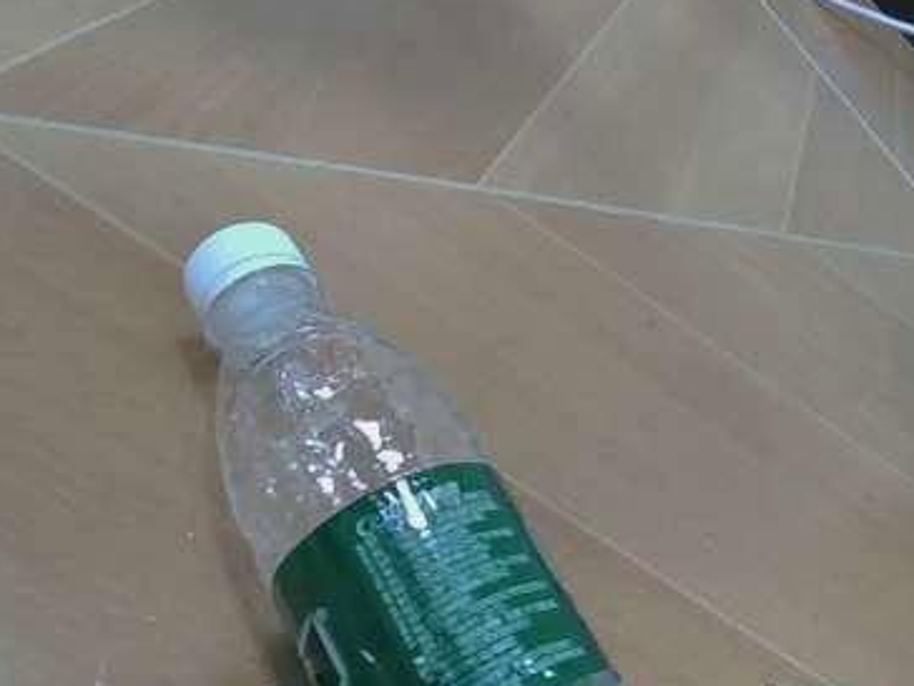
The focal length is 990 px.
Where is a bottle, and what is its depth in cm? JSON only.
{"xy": [455, 662], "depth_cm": 18.4}
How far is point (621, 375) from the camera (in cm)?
37.1
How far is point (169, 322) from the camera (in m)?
0.282
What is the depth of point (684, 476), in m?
0.352
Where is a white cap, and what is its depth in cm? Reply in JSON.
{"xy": [242, 247], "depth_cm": 25.4}
